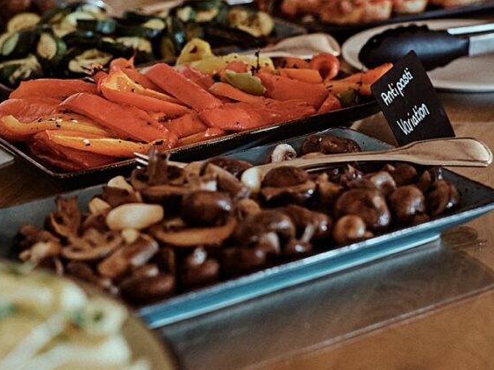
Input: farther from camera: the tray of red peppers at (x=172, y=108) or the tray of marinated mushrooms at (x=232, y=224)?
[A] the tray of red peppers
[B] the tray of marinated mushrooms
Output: [A] the tray of red peppers
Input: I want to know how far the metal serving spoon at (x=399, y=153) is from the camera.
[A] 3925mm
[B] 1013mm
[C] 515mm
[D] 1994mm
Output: [B] 1013mm
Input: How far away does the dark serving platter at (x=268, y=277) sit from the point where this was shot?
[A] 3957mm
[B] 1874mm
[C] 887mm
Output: [C] 887mm
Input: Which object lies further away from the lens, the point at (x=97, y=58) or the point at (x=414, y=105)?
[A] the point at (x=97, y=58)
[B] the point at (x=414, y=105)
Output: [A] the point at (x=97, y=58)
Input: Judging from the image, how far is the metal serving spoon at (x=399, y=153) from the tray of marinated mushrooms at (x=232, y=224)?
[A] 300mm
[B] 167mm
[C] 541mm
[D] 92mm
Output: [B] 167mm
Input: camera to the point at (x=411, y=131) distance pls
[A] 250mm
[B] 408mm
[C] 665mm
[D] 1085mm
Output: [D] 1085mm
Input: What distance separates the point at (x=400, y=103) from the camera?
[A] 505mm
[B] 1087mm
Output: [B] 1087mm
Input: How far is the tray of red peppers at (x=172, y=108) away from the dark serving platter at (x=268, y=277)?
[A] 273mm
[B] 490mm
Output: [A] 273mm
